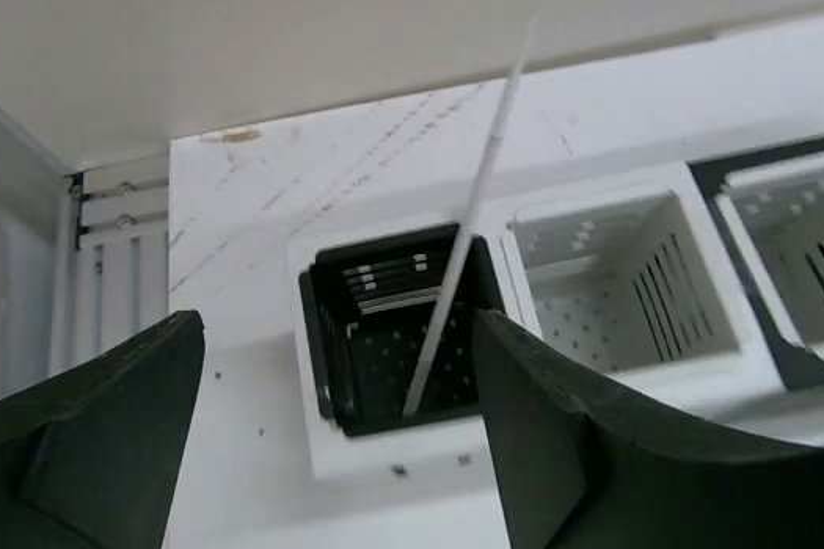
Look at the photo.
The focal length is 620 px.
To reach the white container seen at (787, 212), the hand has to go right.
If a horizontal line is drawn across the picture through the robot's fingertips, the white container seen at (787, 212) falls above it.
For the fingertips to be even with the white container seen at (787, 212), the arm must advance 12.8 cm.
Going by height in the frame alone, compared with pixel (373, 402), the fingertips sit higher.
